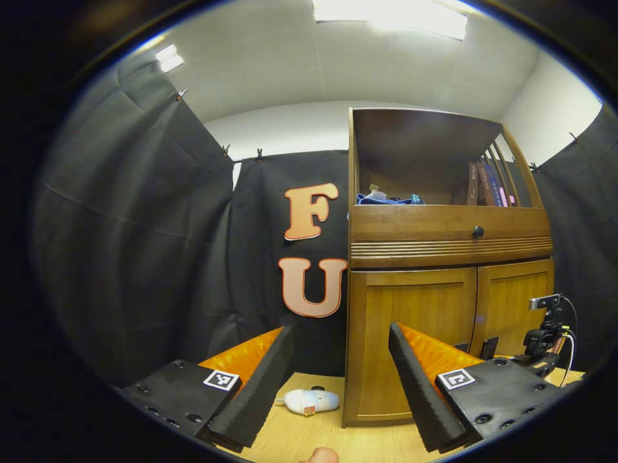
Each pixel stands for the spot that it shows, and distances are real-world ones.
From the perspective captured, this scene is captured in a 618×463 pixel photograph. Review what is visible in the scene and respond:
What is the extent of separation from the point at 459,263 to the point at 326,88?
7.655 ft

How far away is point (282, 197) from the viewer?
3.494 ft

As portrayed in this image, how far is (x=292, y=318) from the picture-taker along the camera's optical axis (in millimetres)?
901

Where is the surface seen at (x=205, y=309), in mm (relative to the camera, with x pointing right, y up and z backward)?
(-461, -374, -756)

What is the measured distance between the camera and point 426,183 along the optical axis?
0.80 metres

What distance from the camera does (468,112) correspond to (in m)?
1.45

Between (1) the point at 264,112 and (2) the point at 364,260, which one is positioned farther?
(1) the point at 264,112

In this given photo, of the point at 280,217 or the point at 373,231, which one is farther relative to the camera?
the point at 280,217

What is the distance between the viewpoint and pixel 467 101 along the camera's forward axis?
1.30 m

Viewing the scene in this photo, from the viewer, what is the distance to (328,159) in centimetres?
109.3

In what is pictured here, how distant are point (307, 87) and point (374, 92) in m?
0.74

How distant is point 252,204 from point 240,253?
0.31 meters

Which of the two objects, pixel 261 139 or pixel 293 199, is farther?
pixel 261 139

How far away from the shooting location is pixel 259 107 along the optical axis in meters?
2.12

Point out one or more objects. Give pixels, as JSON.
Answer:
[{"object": "small white toy", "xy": [311, 400]}]

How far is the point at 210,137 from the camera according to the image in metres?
0.89

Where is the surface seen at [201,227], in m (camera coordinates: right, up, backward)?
(-0.488, 0.019, -0.838)

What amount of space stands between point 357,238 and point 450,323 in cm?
30.8
